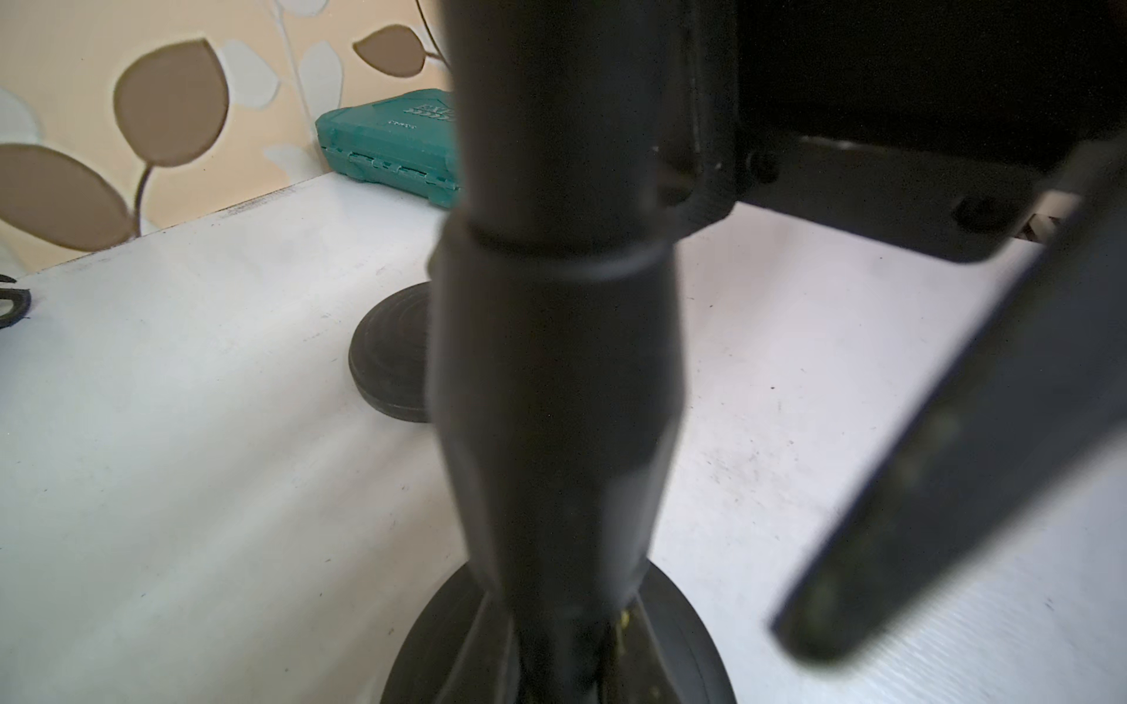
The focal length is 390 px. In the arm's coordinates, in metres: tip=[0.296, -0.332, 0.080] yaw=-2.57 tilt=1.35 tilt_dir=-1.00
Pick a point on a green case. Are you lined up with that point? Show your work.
Green case: pixel (389, 140)
Going straight down, the gripper lands at: (559, 664)
Gap right in the picture ~ -0.172 m
Gap up in the picture ~ 0.383 m
Picture right, in the arm's axes = (cos(yaw), sin(yaw)) = (cos(-2.57), sin(-2.57)) = (-0.841, -0.541)
Picture up, in the arm's axes = (-sin(yaw), cos(yaw)) = (0.541, -0.841)
Move = gap right * picture right + gap up * picture up = -0.172 * (-0.841, -0.541) + 0.383 * (0.541, -0.841) = (0.352, -0.229) m
New position = tip + move = (0.296, -0.332) + (0.352, -0.229) = (0.648, -0.561) m
Distance to move = sqrt(0.352**2 + (-0.229)**2) = 0.420 m
Lined up (within 0.02 m)? 0.420 >= 0.02, so no
